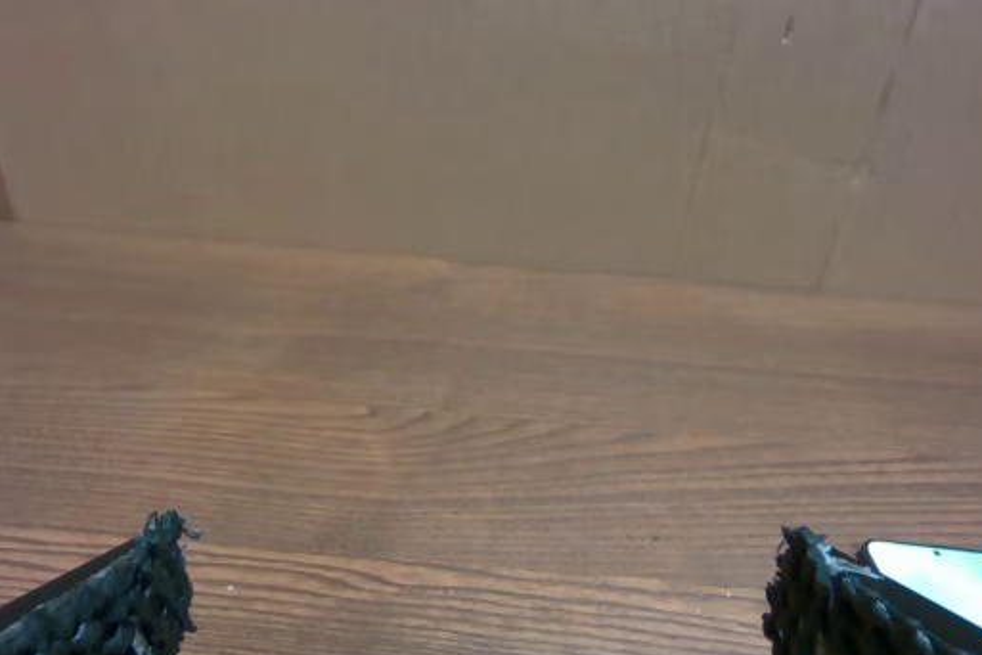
<question>my fingertips and the phone, less than 19 centimeters apart?
A: No B: Yes</question>
<answer>A</answer>
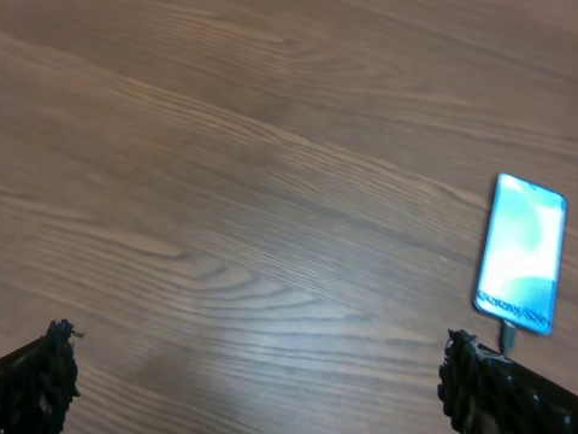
<question>my fingertips and the phone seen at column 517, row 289, less than 80 centimeters apart?
A: No B: Yes</question>
<answer>B</answer>
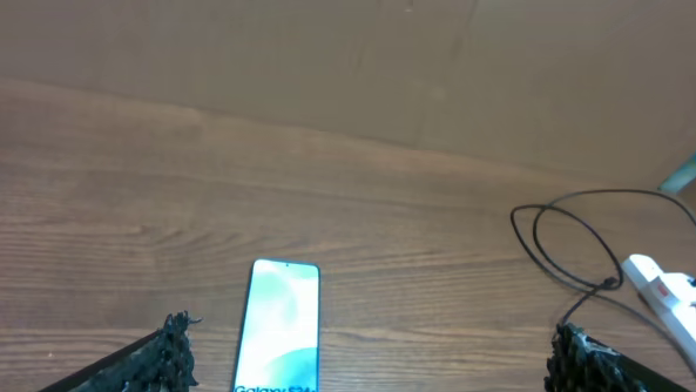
<question>my fingertips and the phone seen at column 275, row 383, less than 14 centimeters apart?
A: Yes B: No</question>
<answer>B</answer>
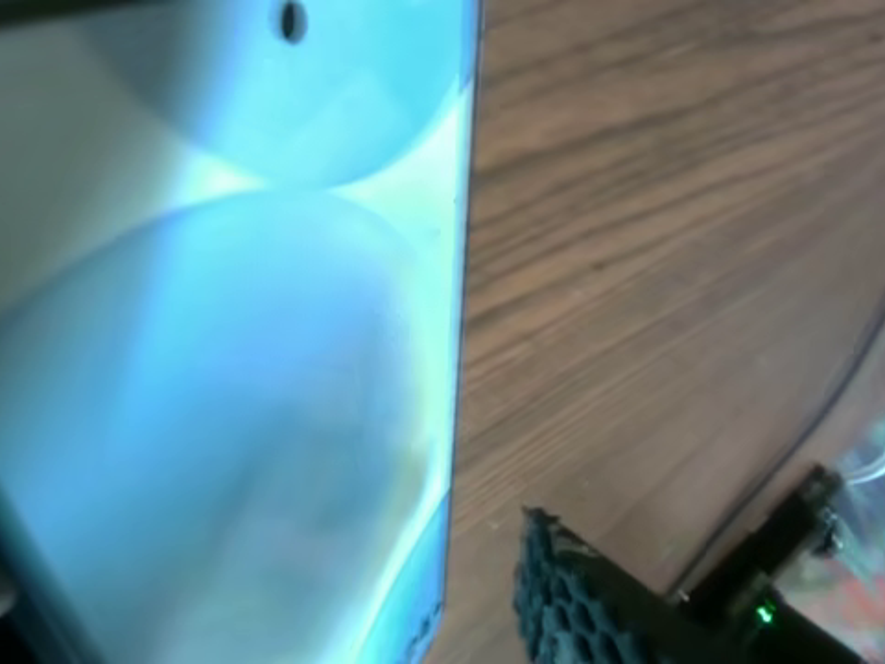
<question>my fingertips and the phone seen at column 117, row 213, less than 10 centimeters apart?
A: Yes B: No</question>
<answer>A</answer>
